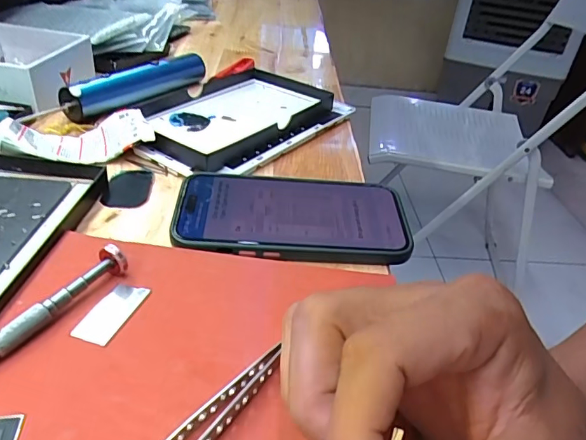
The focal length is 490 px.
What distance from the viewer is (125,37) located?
1.568 feet

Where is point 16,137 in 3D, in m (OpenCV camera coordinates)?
(-0.196, -0.058, 0.345)

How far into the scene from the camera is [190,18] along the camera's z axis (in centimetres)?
64.7

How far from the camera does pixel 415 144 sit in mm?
1247

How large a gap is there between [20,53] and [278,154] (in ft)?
0.938

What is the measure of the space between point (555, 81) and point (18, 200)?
1.711 m

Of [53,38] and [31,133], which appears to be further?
[53,38]

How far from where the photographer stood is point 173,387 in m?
0.209

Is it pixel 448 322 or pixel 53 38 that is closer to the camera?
pixel 448 322

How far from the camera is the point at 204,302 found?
0.252m

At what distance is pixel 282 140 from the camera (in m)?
0.413

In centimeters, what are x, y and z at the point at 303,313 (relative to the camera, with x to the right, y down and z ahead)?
(0.3, 3.0, 15.7)

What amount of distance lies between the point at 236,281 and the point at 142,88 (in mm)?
243

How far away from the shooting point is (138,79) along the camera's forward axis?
42.4 cm

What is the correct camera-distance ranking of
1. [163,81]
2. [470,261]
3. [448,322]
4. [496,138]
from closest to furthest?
[448,322] → [163,81] → [496,138] → [470,261]

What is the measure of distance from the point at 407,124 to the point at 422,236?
0.290 meters

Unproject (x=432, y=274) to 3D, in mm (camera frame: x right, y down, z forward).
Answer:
(399, 155, 1388)

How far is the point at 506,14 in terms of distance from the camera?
1400 mm

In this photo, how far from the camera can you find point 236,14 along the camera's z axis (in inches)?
31.34

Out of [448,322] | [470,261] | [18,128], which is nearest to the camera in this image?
[448,322]

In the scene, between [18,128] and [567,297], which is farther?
[567,297]

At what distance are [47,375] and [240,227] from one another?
131 mm

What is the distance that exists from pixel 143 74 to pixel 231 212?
0.196 m
